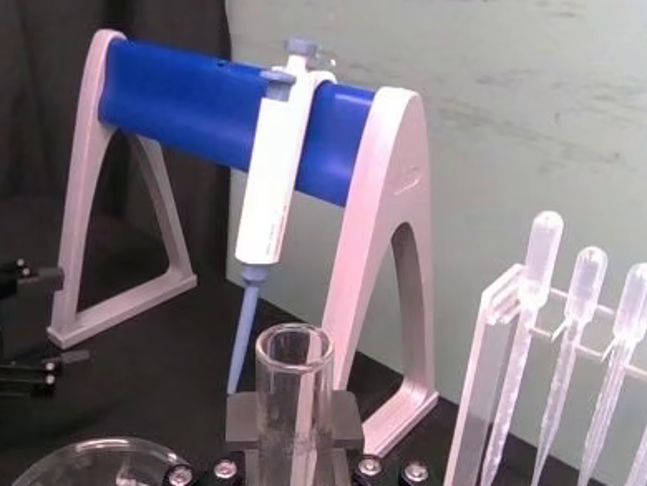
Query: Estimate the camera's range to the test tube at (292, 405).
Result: Roughly 0.139 meters from the viewpoint.
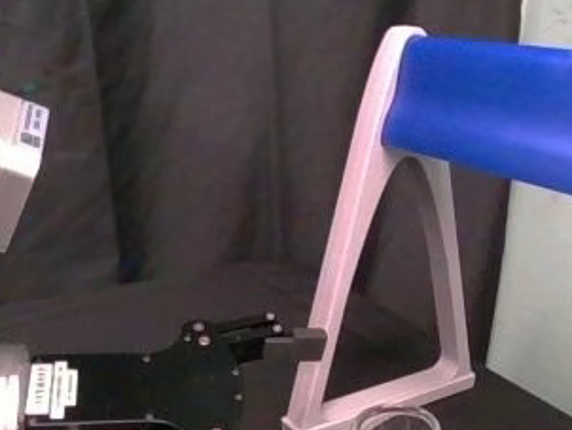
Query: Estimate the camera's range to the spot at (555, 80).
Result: Roughly 0.373 meters from the viewpoint.
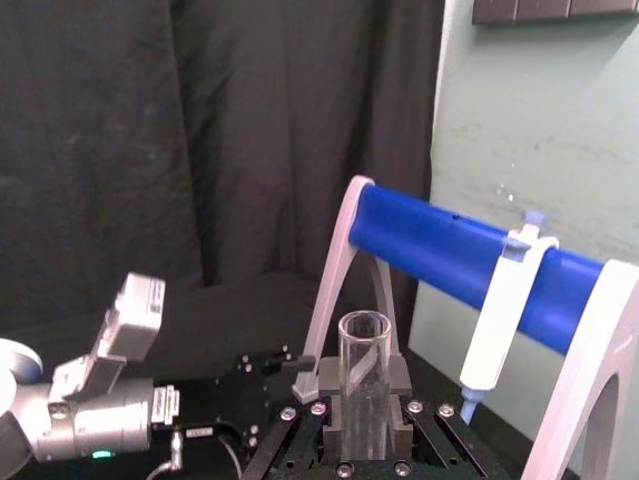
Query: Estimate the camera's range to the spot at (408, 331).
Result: Roughly 1.142 meters from the viewpoint.
